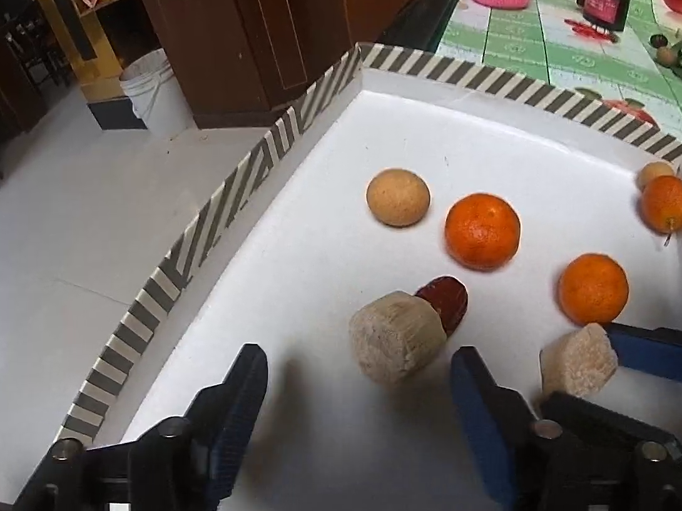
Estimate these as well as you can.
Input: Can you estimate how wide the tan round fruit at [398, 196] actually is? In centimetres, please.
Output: About 2.9cm across.
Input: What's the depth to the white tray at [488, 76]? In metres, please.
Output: 0.200m, roughly.
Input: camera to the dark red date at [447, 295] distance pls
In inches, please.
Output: It's about 5.5in away.
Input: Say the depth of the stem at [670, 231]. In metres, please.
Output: The stem at [670, 231] sits about 0.157m away.
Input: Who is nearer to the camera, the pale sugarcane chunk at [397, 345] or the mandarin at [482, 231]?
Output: The pale sugarcane chunk, I think.
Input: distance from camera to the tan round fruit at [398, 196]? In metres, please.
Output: Somewhere near 0.161m.
